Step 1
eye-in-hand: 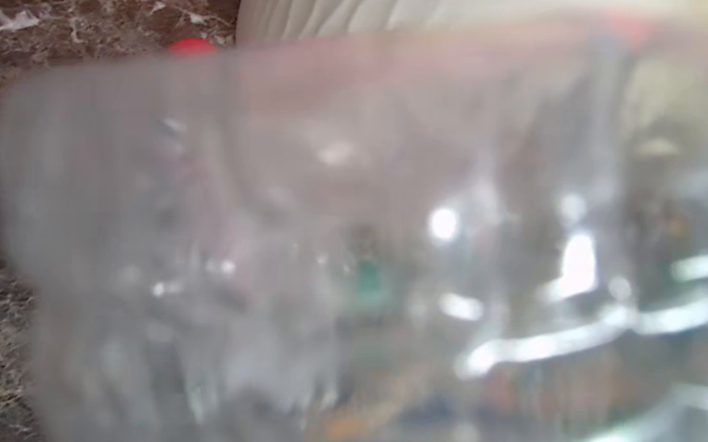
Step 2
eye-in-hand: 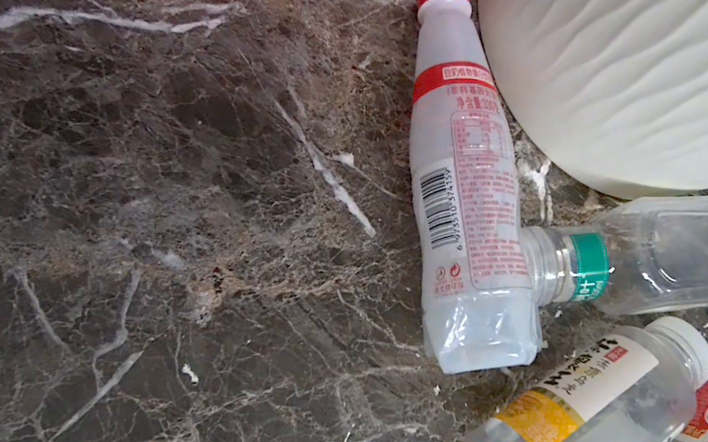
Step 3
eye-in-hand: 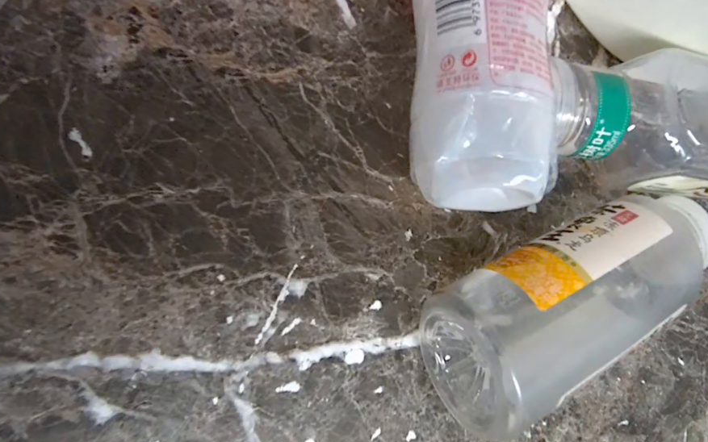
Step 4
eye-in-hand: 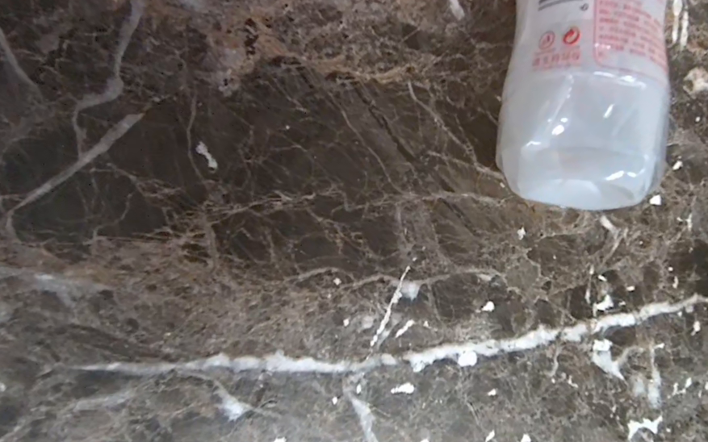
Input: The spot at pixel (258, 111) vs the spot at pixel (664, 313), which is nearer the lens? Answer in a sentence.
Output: The nearer one is the spot at pixel (258, 111).
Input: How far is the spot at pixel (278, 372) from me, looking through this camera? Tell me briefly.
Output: Approximately 192 millimeters.
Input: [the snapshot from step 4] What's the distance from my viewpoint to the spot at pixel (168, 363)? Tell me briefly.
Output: About 185 millimeters.
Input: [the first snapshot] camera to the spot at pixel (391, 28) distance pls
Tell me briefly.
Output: Estimated at 217 millimeters.
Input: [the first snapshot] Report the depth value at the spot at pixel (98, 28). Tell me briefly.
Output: Estimated at 343 millimeters.
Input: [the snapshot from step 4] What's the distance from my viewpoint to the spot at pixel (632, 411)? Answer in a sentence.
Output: It's 225 millimeters away.
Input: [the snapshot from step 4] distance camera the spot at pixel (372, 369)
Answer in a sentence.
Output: I'd estimate 200 millimeters.
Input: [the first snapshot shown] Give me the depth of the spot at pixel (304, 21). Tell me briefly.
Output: 260 millimeters or so.
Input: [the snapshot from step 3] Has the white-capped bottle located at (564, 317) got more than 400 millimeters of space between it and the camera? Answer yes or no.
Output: No
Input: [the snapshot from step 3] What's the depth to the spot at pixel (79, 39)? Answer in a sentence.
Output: The camera is 186 millimeters from the spot at pixel (79, 39).
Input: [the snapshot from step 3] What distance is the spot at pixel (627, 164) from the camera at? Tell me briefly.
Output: Depth: 237 millimeters.
